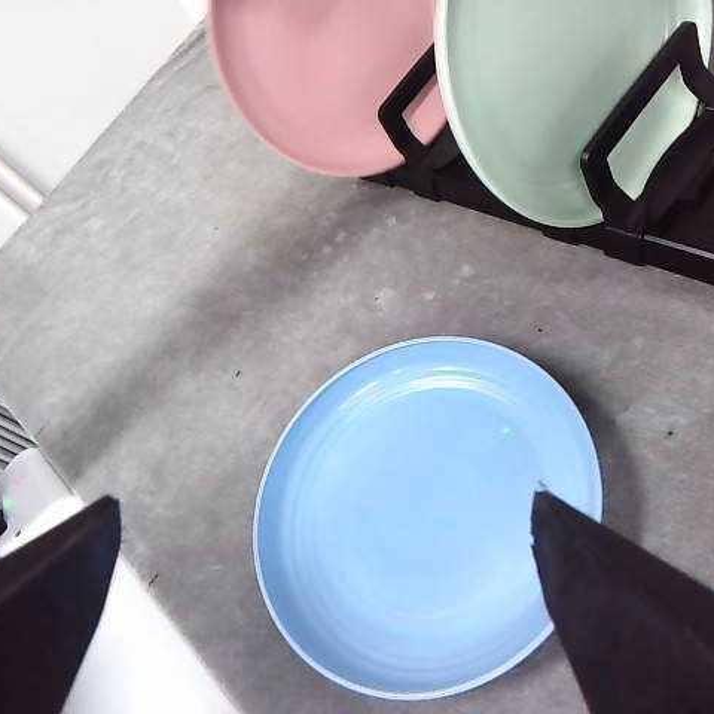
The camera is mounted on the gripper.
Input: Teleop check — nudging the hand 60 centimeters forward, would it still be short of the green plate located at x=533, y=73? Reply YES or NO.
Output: NO.
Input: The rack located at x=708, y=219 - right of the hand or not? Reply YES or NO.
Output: YES.
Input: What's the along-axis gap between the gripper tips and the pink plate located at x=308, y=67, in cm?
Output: 43.0 centimeters.
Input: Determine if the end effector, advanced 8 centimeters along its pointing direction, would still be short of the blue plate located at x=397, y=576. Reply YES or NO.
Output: YES.
